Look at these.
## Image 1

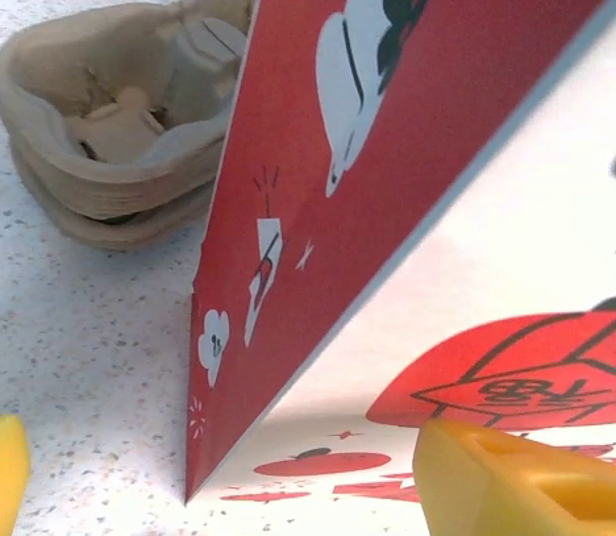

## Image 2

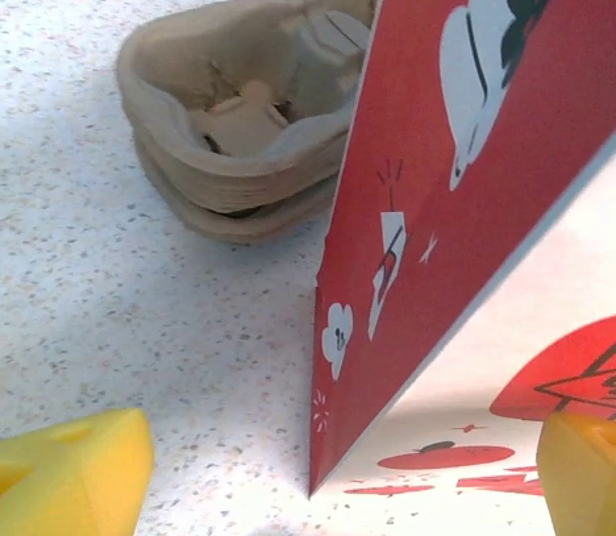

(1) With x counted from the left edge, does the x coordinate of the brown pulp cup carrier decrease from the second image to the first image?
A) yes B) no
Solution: A)
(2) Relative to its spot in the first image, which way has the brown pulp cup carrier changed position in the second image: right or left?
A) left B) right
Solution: B)
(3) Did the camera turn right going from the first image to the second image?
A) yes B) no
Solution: B)
